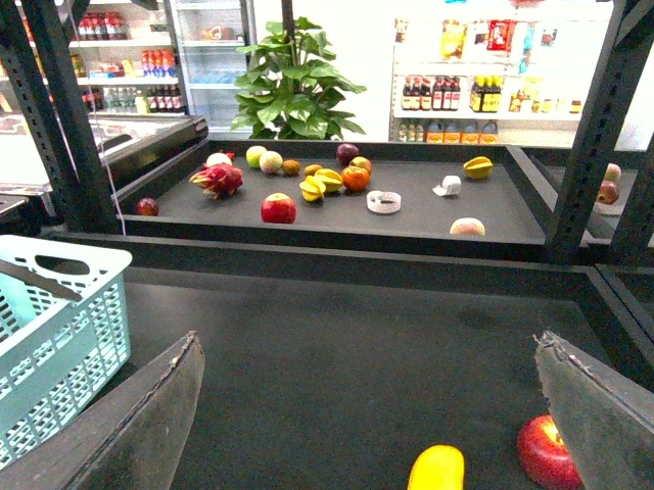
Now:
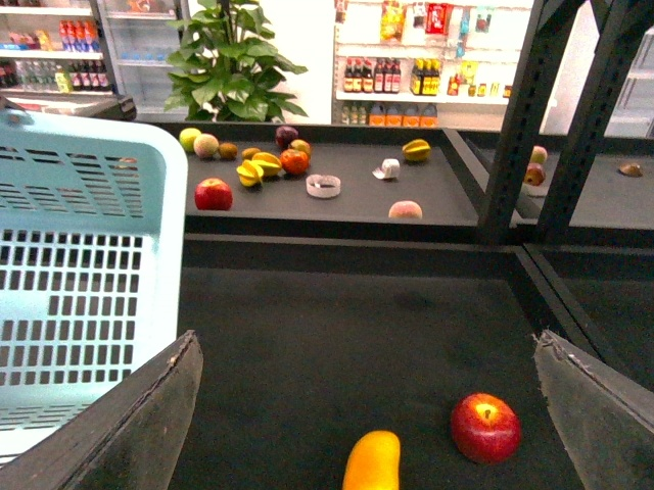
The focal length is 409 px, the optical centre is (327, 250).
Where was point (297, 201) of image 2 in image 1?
[358, 216]
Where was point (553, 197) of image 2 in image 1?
[629, 216]
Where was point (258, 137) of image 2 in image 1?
[319, 154]
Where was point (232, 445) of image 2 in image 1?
[297, 448]
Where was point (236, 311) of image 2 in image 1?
[300, 320]
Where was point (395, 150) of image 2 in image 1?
[456, 167]
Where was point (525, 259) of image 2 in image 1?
[598, 280]
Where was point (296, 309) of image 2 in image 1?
[358, 321]
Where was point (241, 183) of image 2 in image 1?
[304, 198]
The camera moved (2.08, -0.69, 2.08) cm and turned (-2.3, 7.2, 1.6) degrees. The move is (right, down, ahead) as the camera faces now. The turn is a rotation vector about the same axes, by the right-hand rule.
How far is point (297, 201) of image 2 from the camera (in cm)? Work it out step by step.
Same point in image 1: (358, 216)
Lens distortion: small
Without the rotation = (358, 216) rotated by (2.3, -7.2, -1.6) degrees = (305, 199)
Shift in x = 305 − 297 = 8 px, too small to triangulate
Depth ≈ 109.1 cm
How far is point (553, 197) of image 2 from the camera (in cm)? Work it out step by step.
Same point in image 1: (629, 216)
Lens distortion: small
Without the rotation = (629, 216) rotated by (2.3, -7.2, -1.6) degrees = (556, 196)
Shift in x = 556 − 553 = 3 px, too small to triangulate
Depth ≈ 81.0 cm
